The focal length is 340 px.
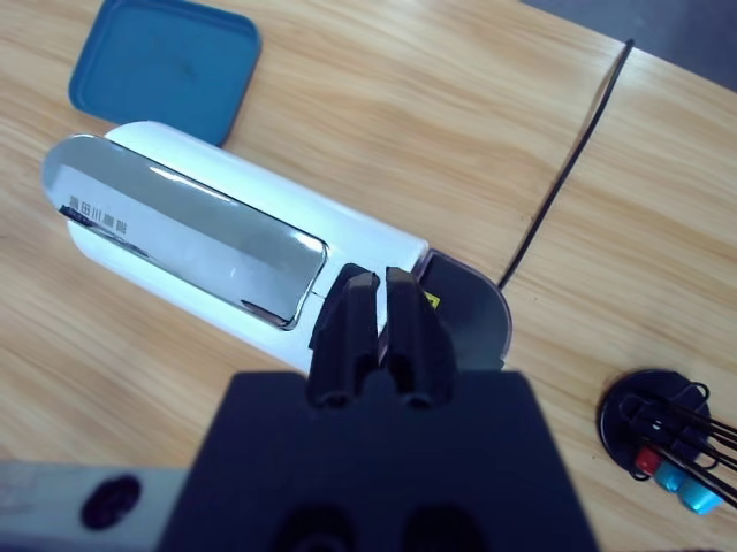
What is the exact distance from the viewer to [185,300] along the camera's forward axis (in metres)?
0.189

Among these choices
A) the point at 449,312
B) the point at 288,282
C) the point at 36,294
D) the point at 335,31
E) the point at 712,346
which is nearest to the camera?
the point at 288,282

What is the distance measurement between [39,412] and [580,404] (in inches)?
26.23

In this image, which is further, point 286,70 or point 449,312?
point 286,70

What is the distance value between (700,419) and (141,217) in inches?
18.72

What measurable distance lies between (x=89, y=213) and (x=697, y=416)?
19.91 inches

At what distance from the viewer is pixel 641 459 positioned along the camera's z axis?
12.59 inches

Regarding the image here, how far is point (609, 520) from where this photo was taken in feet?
1.160

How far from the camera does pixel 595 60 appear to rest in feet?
1.189

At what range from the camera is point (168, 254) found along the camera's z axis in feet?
0.592

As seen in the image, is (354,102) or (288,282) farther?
(354,102)

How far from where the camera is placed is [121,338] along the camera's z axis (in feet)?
1.387

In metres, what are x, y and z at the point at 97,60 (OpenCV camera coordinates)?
(-0.370, -0.306, 0.435)

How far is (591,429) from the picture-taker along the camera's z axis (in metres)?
0.358

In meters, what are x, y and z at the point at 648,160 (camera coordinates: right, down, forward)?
(0.284, -0.139, 0.354)

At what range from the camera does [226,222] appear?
17.7 cm

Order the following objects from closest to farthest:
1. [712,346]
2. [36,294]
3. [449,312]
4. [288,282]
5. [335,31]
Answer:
1. [288,282]
2. [449,312]
3. [712,346]
4. [335,31]
5. [36,294]

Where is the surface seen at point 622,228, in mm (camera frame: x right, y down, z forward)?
(256, -67, 357)

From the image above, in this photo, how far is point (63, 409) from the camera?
432 millimetres

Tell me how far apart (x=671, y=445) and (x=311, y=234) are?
413 mm

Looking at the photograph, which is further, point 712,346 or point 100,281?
point 100,281

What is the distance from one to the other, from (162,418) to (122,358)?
91 mm

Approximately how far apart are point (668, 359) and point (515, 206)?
223mm
